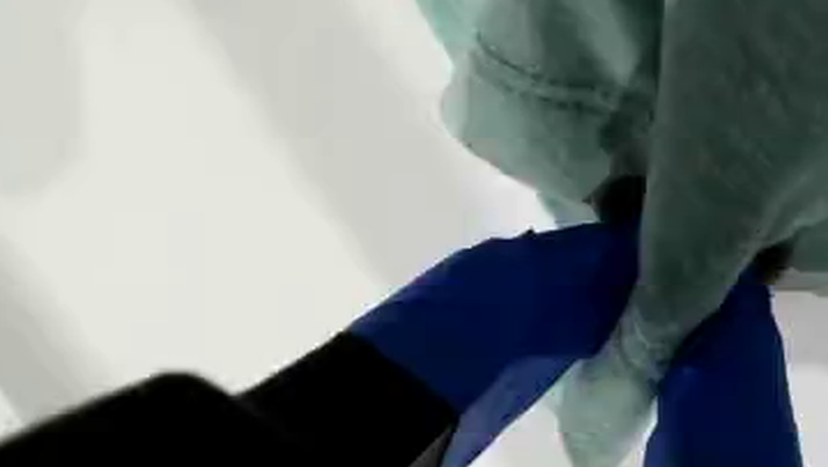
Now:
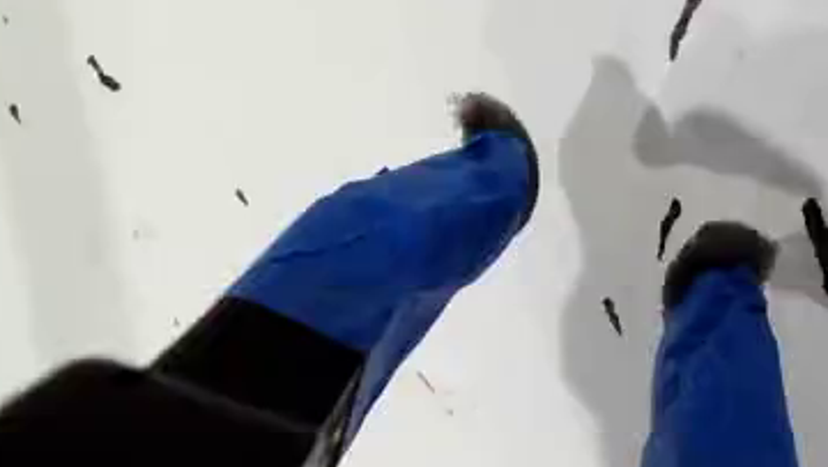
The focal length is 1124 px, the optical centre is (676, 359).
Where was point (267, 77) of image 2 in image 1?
out of view
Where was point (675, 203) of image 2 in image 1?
out of view
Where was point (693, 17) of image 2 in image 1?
out of view
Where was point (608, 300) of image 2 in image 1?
out of view
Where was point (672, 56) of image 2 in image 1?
out of view
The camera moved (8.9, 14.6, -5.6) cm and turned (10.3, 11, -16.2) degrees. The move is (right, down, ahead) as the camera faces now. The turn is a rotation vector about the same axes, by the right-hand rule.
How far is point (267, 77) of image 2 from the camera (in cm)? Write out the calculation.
Match in image 1: out of view, so can't triangulate
Depth by eye ~ 22.5 cm
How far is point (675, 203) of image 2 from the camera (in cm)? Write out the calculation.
Match in image 1: out of view, so can't triangulate
Depth by eye ~ 18.7 cm
